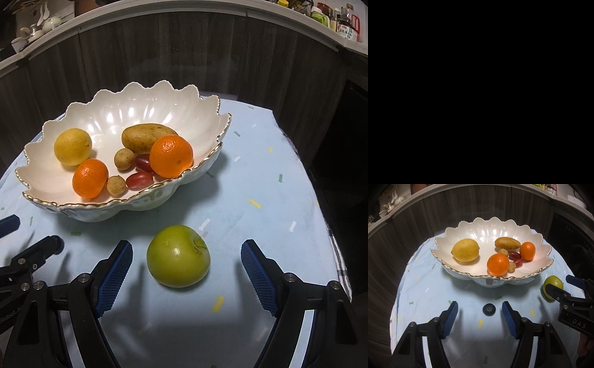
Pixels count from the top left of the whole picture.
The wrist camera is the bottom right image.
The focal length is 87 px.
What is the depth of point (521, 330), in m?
0.06
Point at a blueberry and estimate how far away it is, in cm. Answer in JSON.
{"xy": [489, 309], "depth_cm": 13.3}
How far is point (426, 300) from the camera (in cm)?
15.4
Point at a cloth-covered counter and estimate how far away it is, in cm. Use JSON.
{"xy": [427, 283], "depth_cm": 18.0}
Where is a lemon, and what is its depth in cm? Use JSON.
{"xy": [465, 250], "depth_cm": 16.8}
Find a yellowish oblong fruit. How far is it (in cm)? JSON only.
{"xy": [507, 243], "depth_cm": 19.5}
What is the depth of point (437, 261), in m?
0.22
